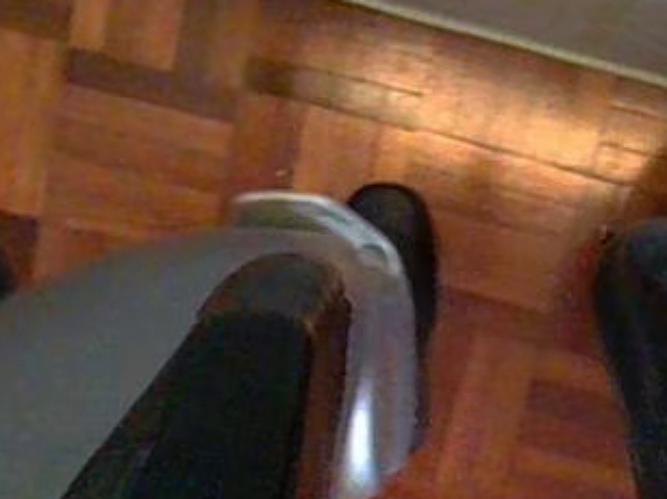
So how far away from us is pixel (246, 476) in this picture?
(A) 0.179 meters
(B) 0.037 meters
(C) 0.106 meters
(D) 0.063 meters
(D) 0.063 meters
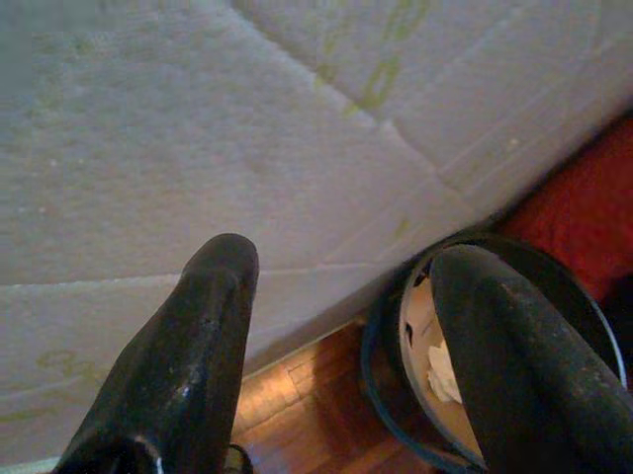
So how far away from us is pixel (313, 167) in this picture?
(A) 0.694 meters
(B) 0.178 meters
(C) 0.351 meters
(B) 0.178 meters
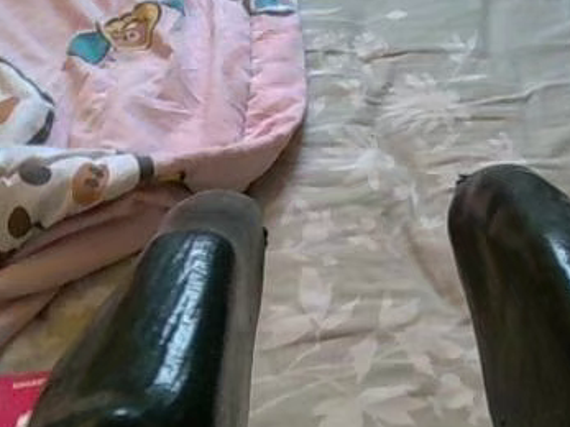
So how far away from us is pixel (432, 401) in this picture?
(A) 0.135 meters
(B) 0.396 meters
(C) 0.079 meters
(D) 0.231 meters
(B) 0.396 meters
